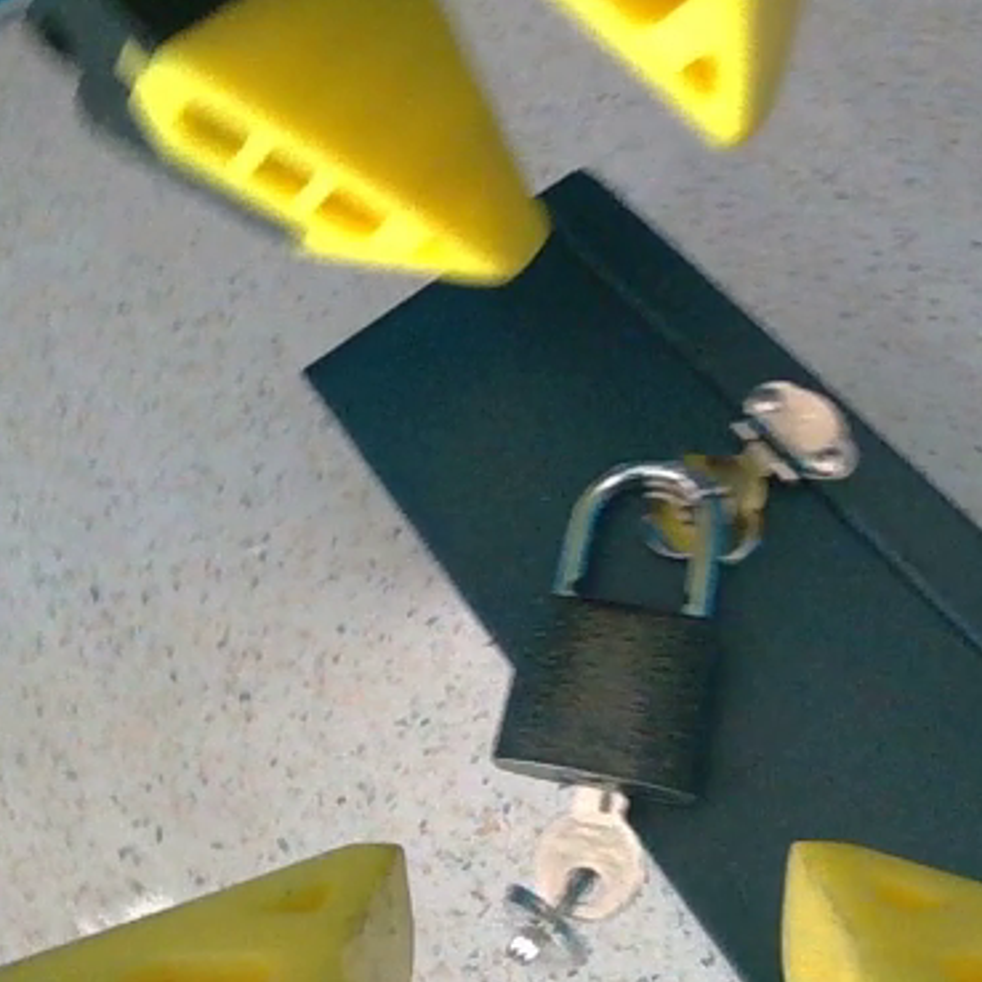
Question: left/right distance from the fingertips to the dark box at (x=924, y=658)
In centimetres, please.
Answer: 5.3 centimetres to the right, approximately.

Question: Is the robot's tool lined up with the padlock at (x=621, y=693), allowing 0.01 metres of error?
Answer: No.

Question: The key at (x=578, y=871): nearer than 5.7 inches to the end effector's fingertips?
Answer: Yes.

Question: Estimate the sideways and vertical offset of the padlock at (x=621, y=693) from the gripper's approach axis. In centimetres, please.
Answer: Move the gripper 0.5 centimetres to the right and 2.5 centimetres down.

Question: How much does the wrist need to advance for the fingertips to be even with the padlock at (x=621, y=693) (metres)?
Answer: 0.065 metres more.

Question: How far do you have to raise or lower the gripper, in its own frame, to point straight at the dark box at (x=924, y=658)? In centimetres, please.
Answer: It's 2.3 centimetres down in the gripper's frame.

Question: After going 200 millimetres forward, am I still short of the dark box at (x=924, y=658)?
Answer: No.

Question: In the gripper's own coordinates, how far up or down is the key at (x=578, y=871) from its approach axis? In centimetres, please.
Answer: The up/down move of the end effector in its own frame that lines it up with the key at (x=578, y=871) is 4.7 centimetres down.

